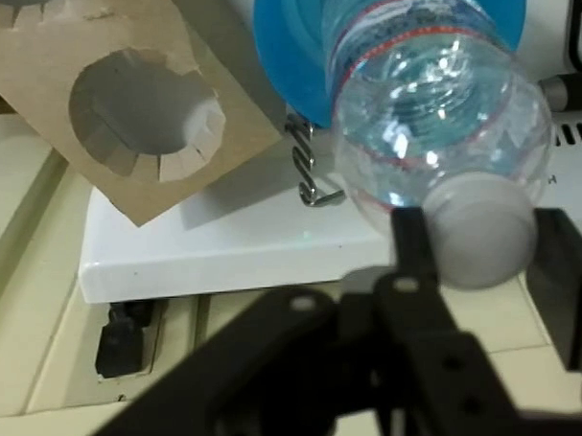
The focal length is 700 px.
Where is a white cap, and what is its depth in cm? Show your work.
Location: (477, 208)
Edge pixels: (470, 173), (496, 285)
Apparent size = sqrt((496 - 470)^2 + (285 - 173)^2) = 115 px
Physical size: about 2.7 cm
Distance from the camera = focal length * physical size / apparent size = 700 * 2.7 / 115 = 16.4 cm
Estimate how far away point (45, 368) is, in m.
0.468
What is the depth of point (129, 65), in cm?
40.5
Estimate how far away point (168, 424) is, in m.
0.091
